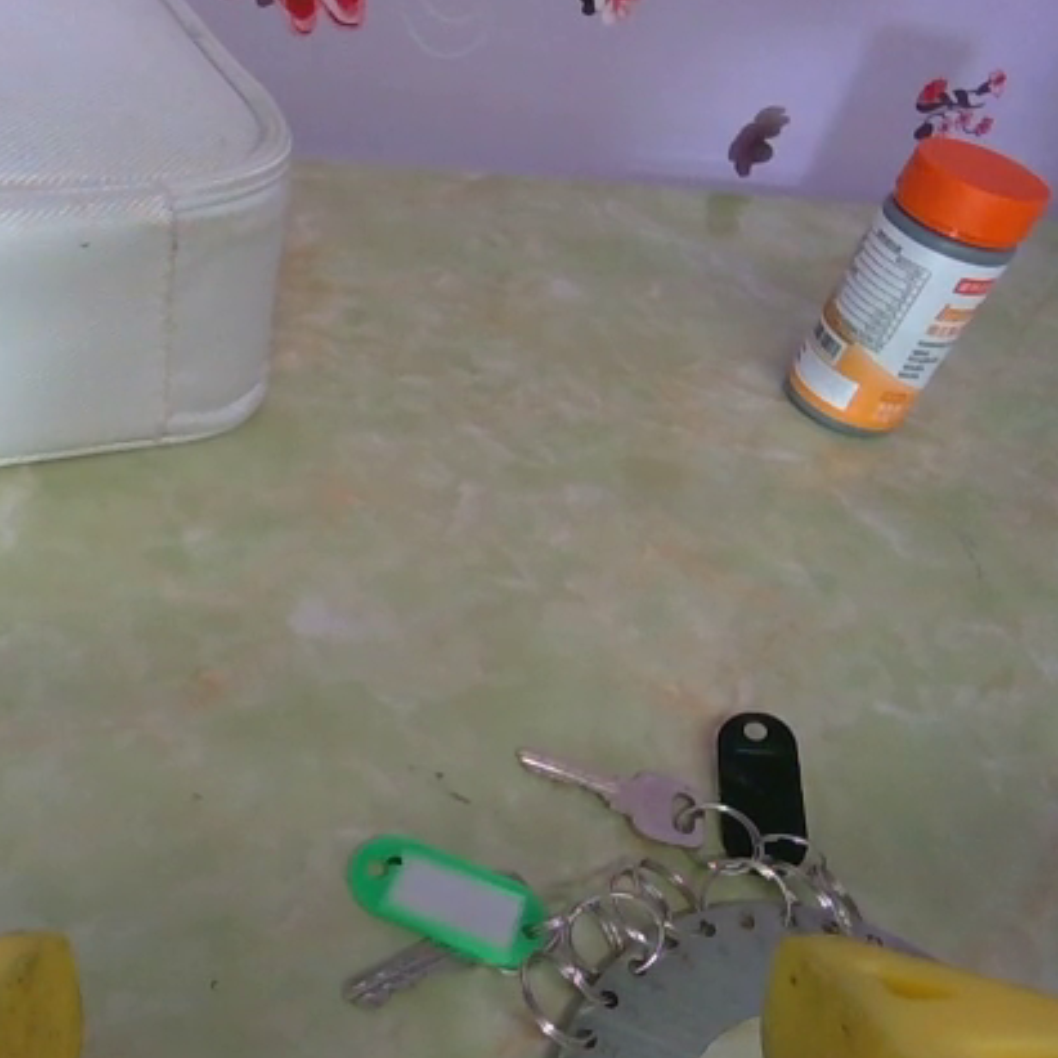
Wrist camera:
The green plastic tag located at (449, 907), when compared with the small silver key in the photo, sits on the left.
Horizontally in the image, the black oval tag located at (758, 760) is, relative to the green plastic tag located at (449, 907), to the right.
